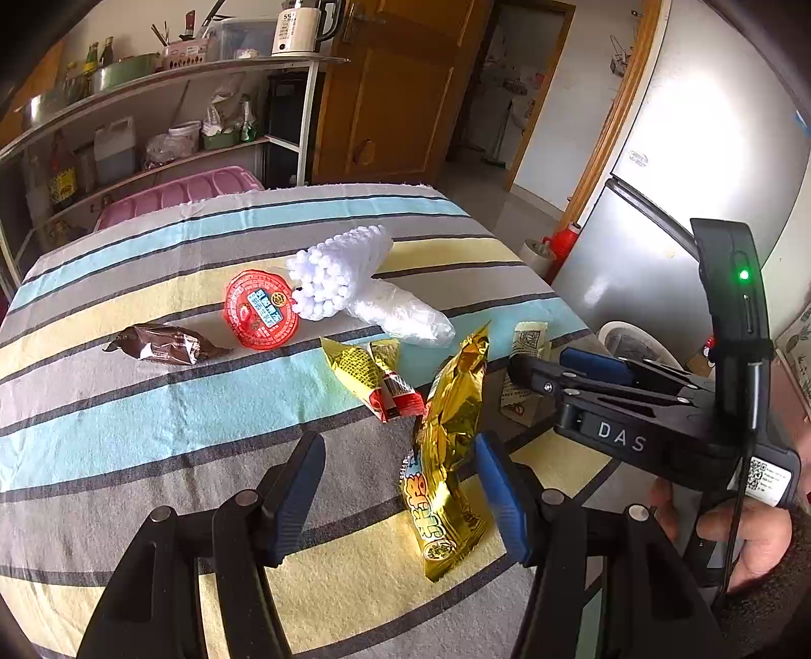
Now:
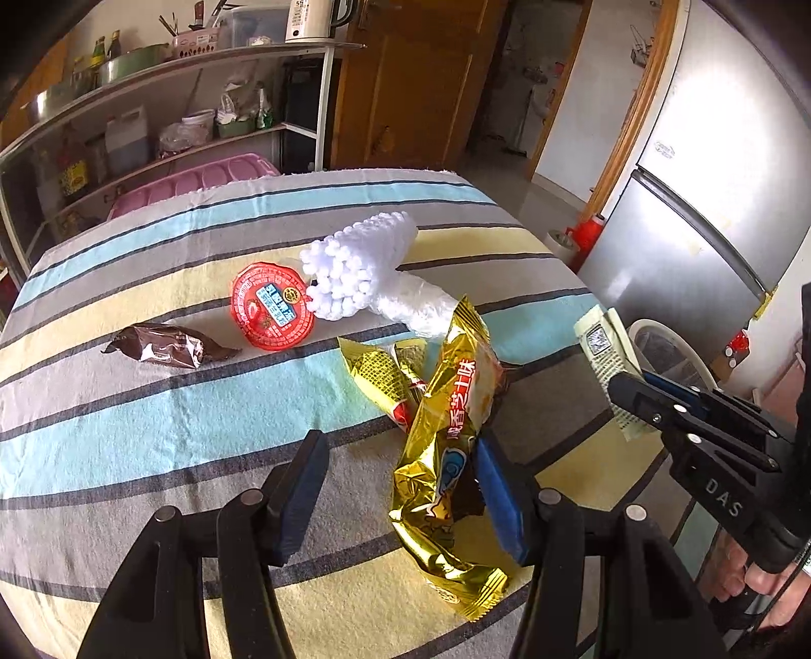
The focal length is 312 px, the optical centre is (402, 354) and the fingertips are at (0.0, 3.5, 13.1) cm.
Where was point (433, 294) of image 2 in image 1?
[404, 299]
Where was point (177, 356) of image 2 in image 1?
[175, 354]
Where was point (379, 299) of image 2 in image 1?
[356, 303]
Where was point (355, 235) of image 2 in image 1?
[335, 246]
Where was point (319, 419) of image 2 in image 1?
[303, 409]
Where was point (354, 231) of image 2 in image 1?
[334, 243]
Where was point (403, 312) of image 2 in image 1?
[377, 315]
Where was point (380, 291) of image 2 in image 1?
[357, 296]
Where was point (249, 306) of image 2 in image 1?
[241, 310]
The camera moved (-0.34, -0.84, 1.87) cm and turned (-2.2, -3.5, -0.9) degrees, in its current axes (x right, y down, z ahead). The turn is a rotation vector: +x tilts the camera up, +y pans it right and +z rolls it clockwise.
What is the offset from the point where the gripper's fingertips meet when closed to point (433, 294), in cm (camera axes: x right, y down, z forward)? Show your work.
Match in image 1: (404, 299)
Lens distortion: small
With the camera's turn undone = (404, 299) rotated by (2.2, 3.5, 0.9) degrees = (424, 287)
Parallax in x = 424 - 433 = -9 px, too small to triangulate
Depth ≈ 16.4 cm
Right of the camera = (x - centre x) × depth / focal length = (433 - 402) × 16.4 / 312 = 1.6 cm
Down from the camera = (y - centre y) × depth / focal length = (294 - 354) × 16.4 / 312 = -3.2 cm
From the fingertips = (right, down, depth) - fingertips = (1.6, -3.2, 16.4) - (0.0, 3.5, 13.1) = (1.6, -6.7, 3.3) cm
Would the fingertips close on that exact spot? no
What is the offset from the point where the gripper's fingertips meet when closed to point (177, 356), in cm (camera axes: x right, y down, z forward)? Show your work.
Match in image 1: (175, 354)
Lens distortion: too large to triangulate
Depth ≈ 12.7 cm
Right of the camera ≈ -11.3 cm
Down from the camera ≈ 0.1 cm
From the fingertips = (right, down, depth) - fingertips = (-11.3, 0.1, 12.7) - (0.0, 3.5, 13.1) = (-11.3, -3.4, -0.4) cm
Would the fingertips close on that exact spot? no
